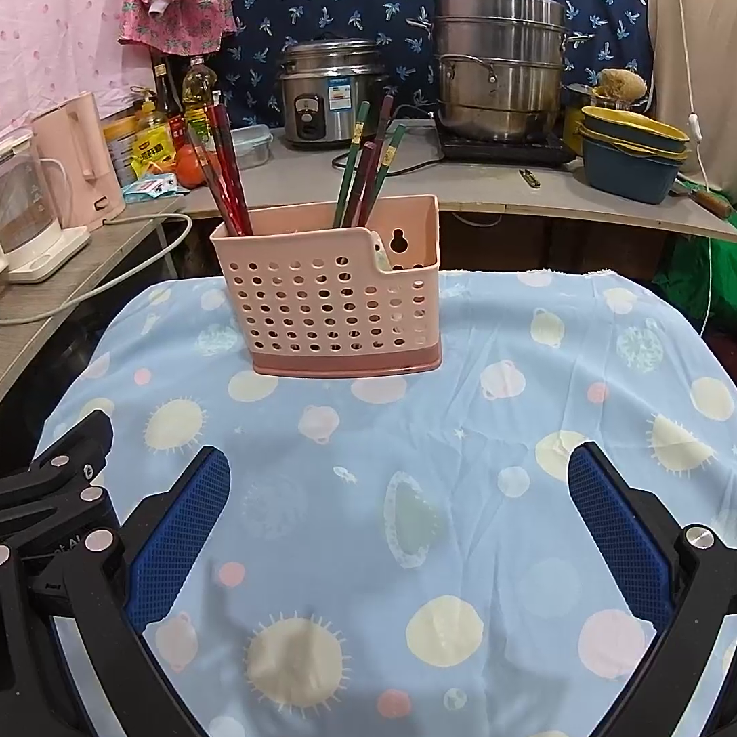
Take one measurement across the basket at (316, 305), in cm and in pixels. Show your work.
Physical size ~ 16.1 cm
Edge pixels: (322, 203), (336, 377)
Apparent size = sqrt((336 - 322)**2 + (377 - 203)**2) = 175 px
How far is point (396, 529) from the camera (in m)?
0.269
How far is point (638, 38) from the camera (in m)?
0.765
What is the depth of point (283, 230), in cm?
36.9
